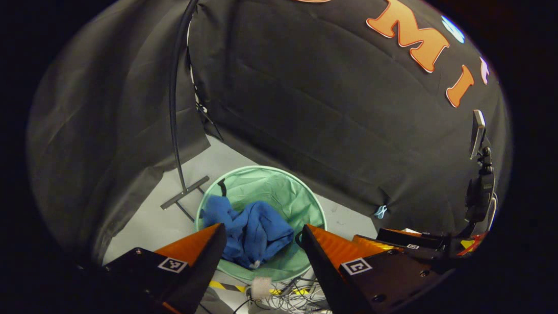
Looking through the camera, the point at (170, 145) is about 44.9 centimetres away.
The point at (319, 235) appears at a camera distance of 11.8 centimetres.
Measured point to point, the point at (210, 232) and the point at (196, 107) are 45.6 centimetres apart.
